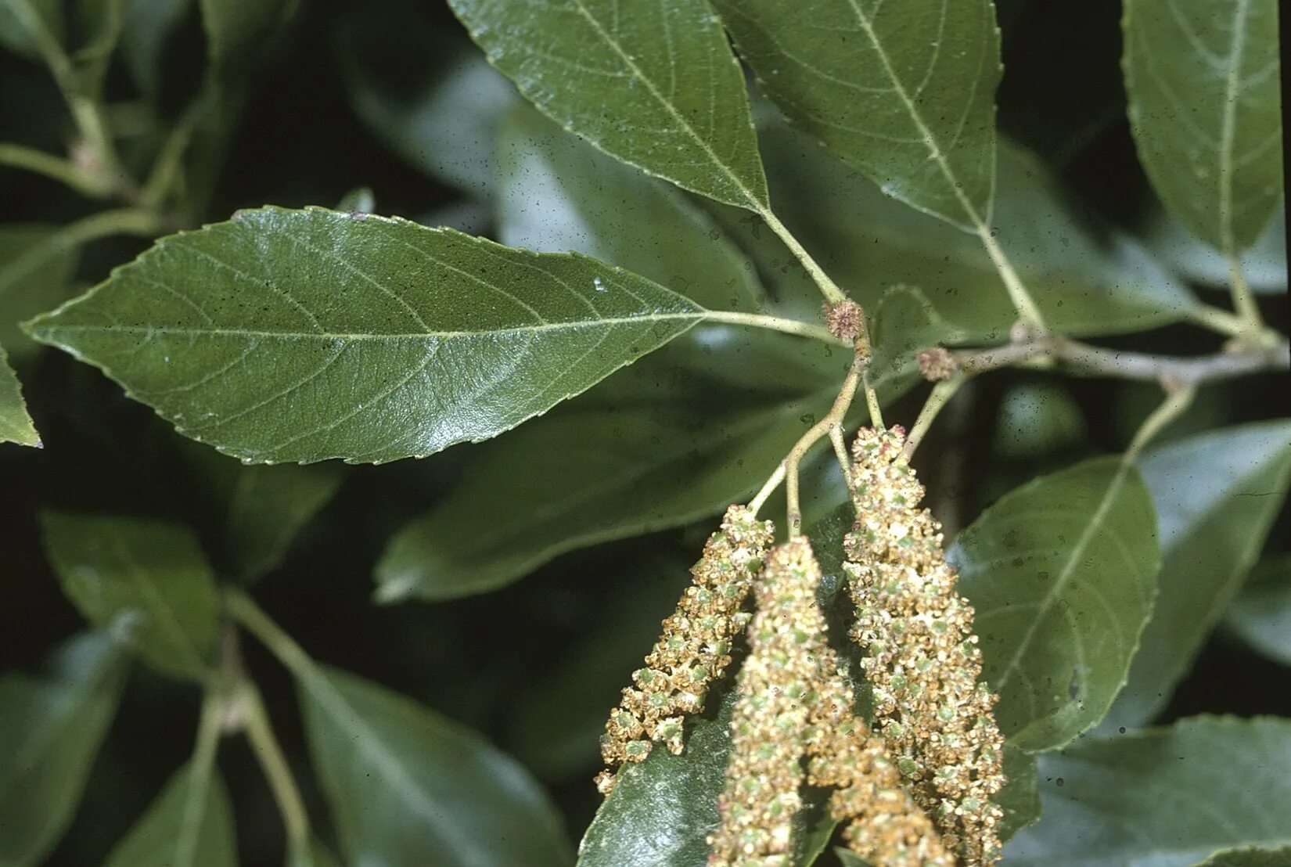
distance camera the leaf midrib at <357, 336>
Roughly is fine.
=> Around 192 millimetres
The leaf midrib at <357, 336> — how long is it? Roughly is fine.
=> Around 73 millimetres
